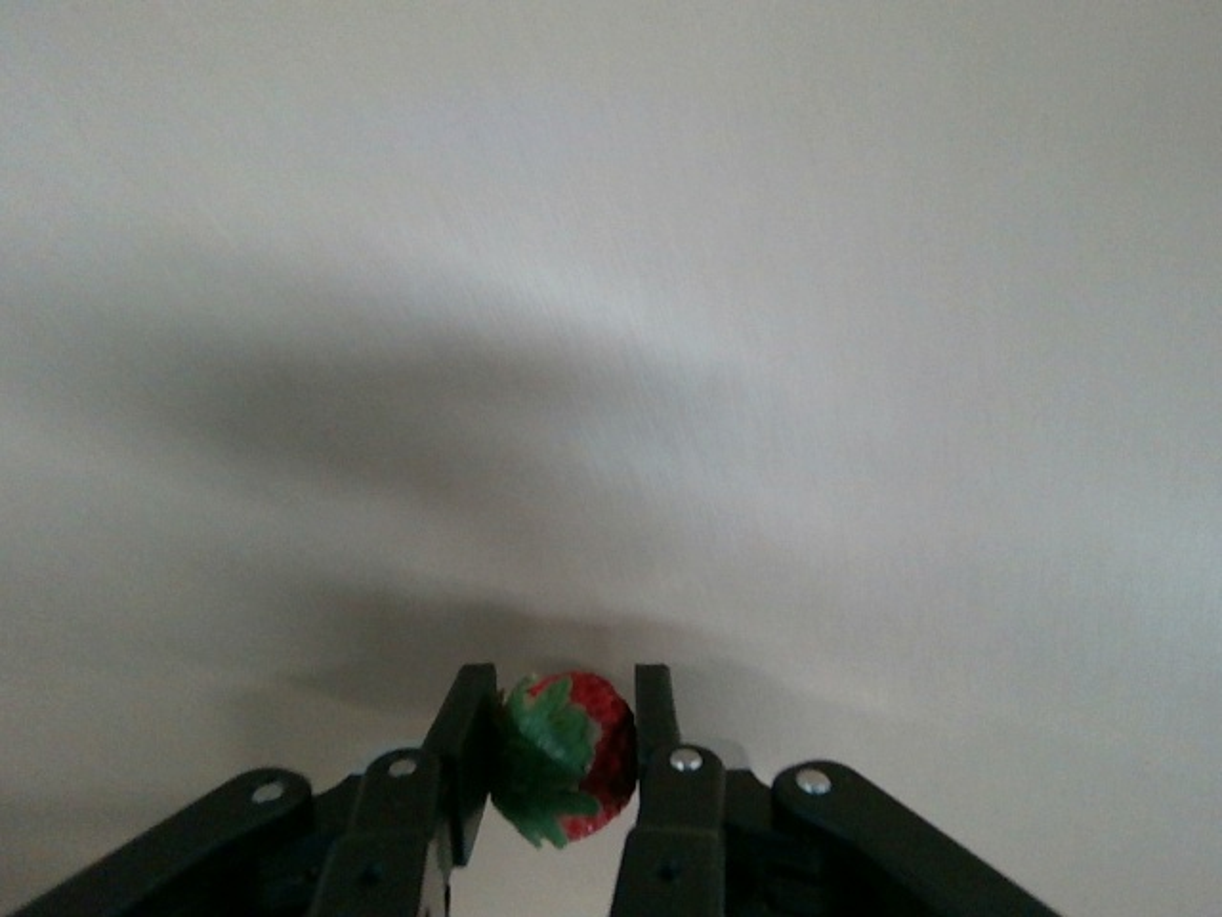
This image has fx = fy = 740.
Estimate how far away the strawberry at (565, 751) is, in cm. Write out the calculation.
Real size ~ 3.2 cm
Endpoints: (565, 671), (565, 845)
Size in the image = 845 - 671 = 174 px
Depth = focal length * real size / size in the image = 740 * 3.2 / 174 = 13.6 cm
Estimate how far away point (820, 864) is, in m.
0.104
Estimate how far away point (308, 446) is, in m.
0.165
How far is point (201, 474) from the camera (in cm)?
16.2
